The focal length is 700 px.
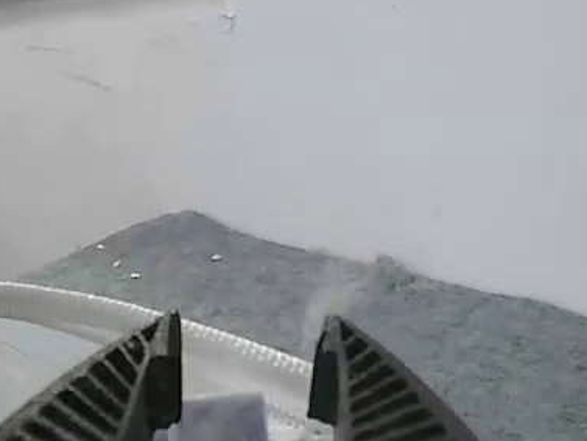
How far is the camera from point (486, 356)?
1.200 ft

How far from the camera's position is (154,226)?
2.015ft

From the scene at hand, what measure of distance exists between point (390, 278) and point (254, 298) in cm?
9.0

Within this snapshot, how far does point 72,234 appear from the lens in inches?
32.01

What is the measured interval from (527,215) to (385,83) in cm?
11.9

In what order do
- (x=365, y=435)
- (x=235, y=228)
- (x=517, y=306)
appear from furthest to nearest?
1. (x=235, y=228)
2. (x=517, y=306)
3. (x=365, y=435)

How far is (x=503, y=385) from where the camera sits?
341mm

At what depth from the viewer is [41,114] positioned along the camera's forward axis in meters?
0.769

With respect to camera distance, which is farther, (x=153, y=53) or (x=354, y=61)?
(x=153, y=53)

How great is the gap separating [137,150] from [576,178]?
0.408 metres

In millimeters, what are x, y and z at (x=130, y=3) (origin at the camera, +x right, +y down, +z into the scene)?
(-142, -188, 596)

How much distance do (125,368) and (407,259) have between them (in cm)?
37.3

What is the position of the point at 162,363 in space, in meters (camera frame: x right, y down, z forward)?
(-0.022, 0.024, 0.118)

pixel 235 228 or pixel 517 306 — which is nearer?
pixel 517 306

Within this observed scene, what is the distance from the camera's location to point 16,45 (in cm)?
75.4

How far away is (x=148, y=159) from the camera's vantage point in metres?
0.654

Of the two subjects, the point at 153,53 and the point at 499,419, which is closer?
the point at 499,419

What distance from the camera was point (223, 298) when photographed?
46.6cm

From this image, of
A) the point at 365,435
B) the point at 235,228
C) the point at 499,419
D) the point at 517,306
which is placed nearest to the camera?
the point at 365,435

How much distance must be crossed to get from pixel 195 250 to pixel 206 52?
158 millimetres

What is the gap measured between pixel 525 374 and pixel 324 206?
0.681 ft

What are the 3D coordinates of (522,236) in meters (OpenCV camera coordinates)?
(0.132, 0.009, 0.419)

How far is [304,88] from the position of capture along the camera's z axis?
49.6 centimetres
